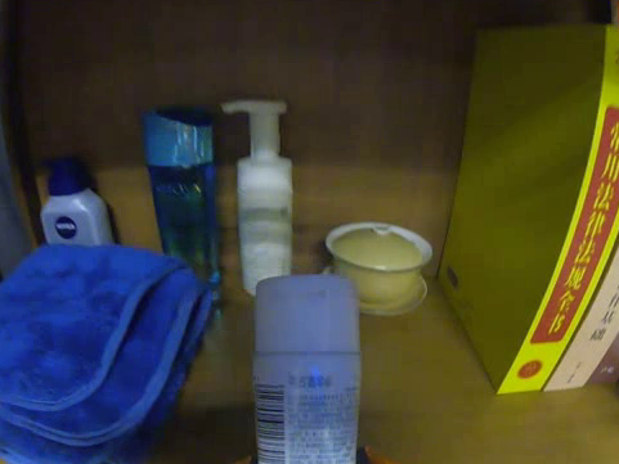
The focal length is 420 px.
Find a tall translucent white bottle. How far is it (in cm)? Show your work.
Location: (306, 395)
Edge pixels: (256, 439), (357, 439)
Size in pixels = 357 - 256 = 101 px
Actual size ≈ 3.0 cm
Distance = focal length × actual size / size in pixels = 420 × 3.0 / 101 = 12.5 cm
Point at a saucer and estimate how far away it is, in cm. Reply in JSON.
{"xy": [397, 309], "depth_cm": 33.6}
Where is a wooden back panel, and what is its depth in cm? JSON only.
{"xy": [299, 35], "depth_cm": 27.0}
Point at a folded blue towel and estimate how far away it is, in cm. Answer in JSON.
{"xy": [67, 356], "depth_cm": 20.1}
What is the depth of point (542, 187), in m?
0.208
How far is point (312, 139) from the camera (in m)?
0.328
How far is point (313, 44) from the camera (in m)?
0.275
